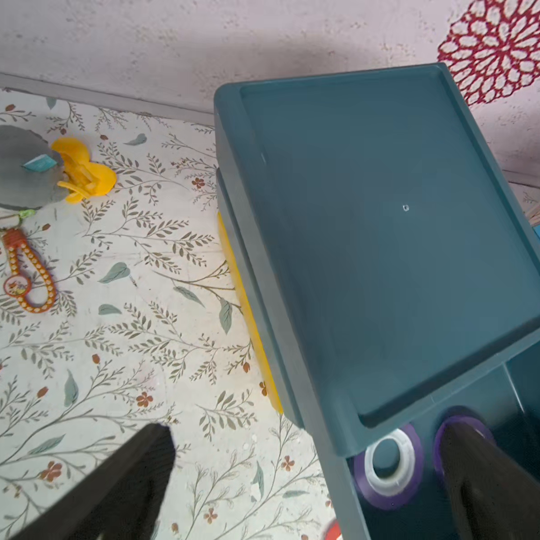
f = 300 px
the purple tape roll seen at column 388, row 492 ahead of fingertips along the approach axis (centimeters)	6.0
the purple tape roll seen at column 388, row 492 offset from gripper (L/R) (centimeters; positive means left)	-5.2
the purple tape roll seen at column 388, row 492 vertical alignment error from the tool axis, hand camera (centimeters; use signs: + is up)	-13.9
